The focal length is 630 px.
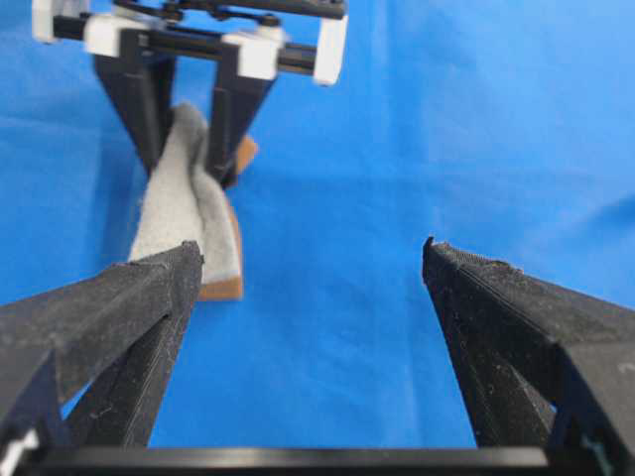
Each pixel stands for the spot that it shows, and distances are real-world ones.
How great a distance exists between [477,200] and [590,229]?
0.067 metres

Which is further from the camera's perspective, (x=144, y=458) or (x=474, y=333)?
(x=474, y=333)

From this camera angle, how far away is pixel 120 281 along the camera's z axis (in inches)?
4.98

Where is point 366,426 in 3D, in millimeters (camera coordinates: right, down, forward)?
(28, 91, 298)

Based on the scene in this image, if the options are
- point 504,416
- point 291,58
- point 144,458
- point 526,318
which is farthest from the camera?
point 291,58

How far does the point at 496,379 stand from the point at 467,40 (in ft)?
1.107

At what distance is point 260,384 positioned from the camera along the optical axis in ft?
0.995

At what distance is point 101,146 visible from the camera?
13.91 inches

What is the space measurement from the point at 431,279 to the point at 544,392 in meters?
0.065

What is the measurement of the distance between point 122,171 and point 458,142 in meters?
0.197

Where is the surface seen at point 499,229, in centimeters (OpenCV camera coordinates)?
(10.8, -0.2, 35.4)

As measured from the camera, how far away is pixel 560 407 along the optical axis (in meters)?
0.091

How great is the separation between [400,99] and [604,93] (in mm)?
140

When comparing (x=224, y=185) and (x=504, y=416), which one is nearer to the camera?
(x=504, y=416)

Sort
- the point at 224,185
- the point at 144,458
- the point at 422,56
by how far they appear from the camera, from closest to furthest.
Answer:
1. the point at 144,458
2. the point at 224,185
3. the point at 422,56

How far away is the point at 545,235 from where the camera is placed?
13.99 inches

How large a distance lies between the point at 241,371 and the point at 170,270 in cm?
17.6

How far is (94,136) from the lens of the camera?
35.6 cm

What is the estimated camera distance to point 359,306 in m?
0.325

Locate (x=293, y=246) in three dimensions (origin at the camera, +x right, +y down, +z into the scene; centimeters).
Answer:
(-0.7, 0.7, 33.8)

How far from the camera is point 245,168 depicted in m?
0.357

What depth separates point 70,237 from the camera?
1.071ft

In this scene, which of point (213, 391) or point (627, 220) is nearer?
point (213, 391)
